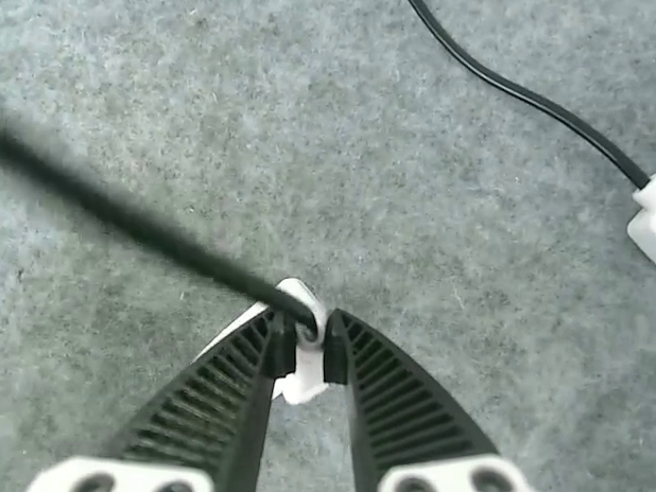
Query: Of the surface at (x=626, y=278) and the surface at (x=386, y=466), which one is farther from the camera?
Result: surface at (x=626, y=278)
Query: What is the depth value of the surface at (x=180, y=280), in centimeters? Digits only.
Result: 19.0
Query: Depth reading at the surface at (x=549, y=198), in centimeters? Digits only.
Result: 18.1
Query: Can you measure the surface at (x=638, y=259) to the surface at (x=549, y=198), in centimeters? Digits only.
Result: 3.9
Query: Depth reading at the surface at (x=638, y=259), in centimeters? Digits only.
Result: 17.6
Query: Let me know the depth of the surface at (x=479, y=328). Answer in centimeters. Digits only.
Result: 17.7
